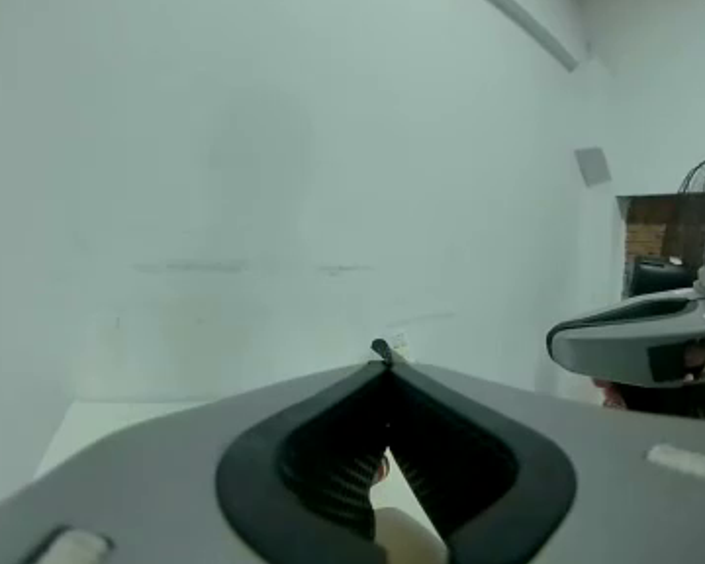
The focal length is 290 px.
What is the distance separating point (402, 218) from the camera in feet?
2.401

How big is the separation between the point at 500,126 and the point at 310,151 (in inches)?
27.98

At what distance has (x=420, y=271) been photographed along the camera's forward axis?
2.577 ft

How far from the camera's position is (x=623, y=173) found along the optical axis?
1.071 metres

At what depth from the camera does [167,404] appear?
21.47 inches

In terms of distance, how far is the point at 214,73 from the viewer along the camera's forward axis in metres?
0.473

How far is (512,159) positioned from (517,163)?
0.131ft

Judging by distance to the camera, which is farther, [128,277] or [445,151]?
[445,151]

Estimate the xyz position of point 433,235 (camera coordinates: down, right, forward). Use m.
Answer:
(-0.124, 0.224, 0.789)

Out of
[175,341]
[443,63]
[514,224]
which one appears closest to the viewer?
[175,341]

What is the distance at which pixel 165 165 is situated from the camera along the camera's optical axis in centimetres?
47.7

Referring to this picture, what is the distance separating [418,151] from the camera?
28.33 inches

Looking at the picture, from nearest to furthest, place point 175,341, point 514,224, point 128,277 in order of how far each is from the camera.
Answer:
point 128,277 → point 175,341 → point 514,224

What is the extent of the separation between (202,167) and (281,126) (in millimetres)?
181

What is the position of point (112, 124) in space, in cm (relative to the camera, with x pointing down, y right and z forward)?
(-26.5, -44.9, 41.6)

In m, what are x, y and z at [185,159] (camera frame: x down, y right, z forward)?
(-0.219, -0.321, 0.490)

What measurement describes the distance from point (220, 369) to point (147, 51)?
0.647m

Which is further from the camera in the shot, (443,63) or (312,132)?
(443,63)

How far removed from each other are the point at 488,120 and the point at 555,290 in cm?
84.3

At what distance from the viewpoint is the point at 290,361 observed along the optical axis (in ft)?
2.163

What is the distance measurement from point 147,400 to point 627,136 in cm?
209.1

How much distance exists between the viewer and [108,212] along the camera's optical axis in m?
0.449
